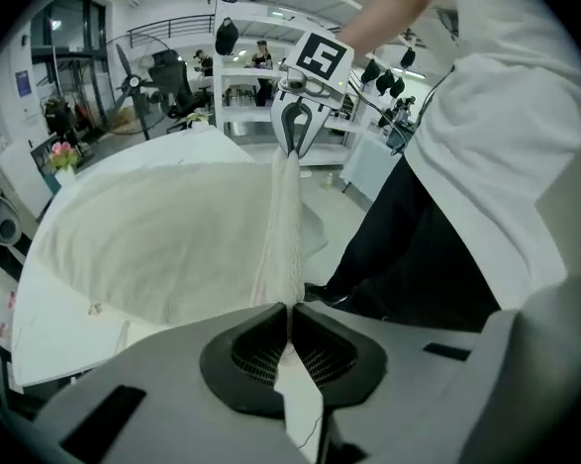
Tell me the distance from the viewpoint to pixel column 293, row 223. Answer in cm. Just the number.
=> 14.0
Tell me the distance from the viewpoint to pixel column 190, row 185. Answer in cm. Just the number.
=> 24.1
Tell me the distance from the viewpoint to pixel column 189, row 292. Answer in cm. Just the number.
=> 13.3
